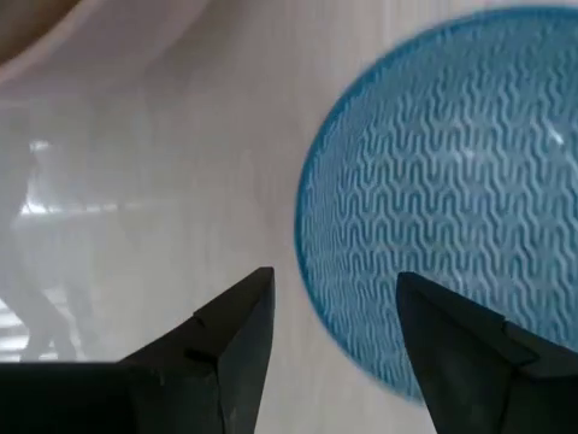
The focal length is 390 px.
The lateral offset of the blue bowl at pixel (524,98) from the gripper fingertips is 9cm to the right.
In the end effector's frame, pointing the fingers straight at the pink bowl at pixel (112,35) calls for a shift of 11cm to the left and 7cm up.
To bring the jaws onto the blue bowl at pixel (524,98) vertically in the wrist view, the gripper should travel 5cm up.
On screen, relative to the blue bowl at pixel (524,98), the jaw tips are lower.
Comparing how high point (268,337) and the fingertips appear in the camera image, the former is lower.
